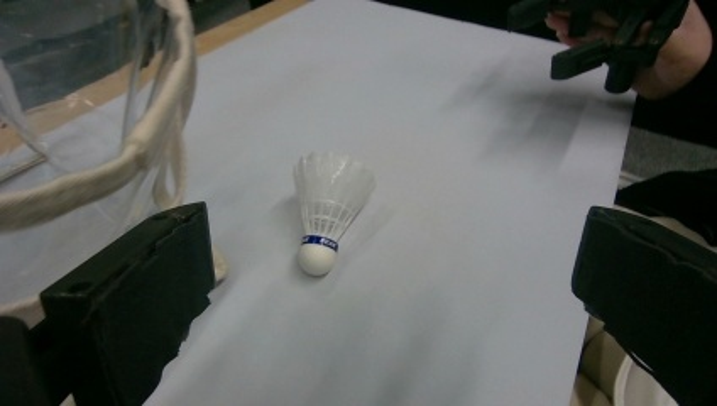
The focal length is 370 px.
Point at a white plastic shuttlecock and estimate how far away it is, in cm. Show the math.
Location: (335, 180)
Endpoints: (334, 154), (334, 257)
Apparent size = 257 − 154 = 103 px
Physical size ≈ 7.2 cm
Depth = focal length × physical size / apparent size = 370 × 7.2 / 103 = 25.9 cm
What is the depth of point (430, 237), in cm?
28.0
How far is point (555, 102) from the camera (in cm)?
41.0
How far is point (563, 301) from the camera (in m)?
0.25
